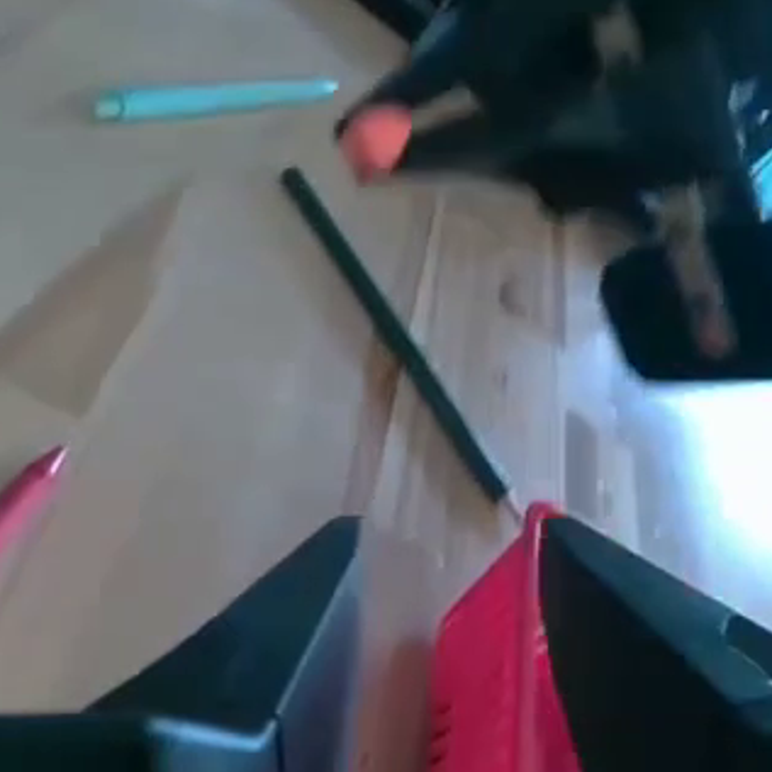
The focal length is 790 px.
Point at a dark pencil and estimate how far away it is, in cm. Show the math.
Pixel: (412, 361)
Edge pixels: (287, 172), (501, 497)
Apparent size = √((501 - 287)² + (497 - 172)²) = 389 px
Physical size ≈ 16.0 cm
Depth = focal length × physical size / apparent size = 790 × 16.0 / 389 = 32.5 cm
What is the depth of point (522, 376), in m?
0.36
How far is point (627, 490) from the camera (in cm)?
36.1
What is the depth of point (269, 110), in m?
0.35
